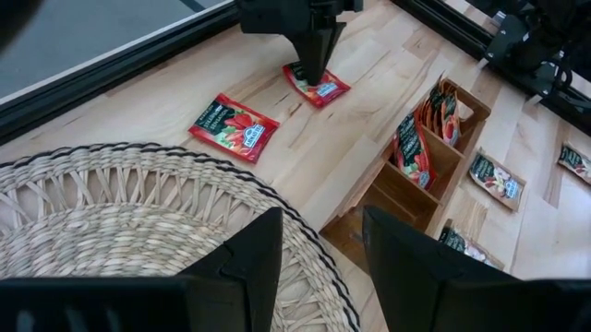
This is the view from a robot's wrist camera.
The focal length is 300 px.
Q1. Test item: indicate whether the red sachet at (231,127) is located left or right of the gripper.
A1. left

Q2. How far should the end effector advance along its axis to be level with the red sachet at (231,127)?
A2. approx. 212 mm

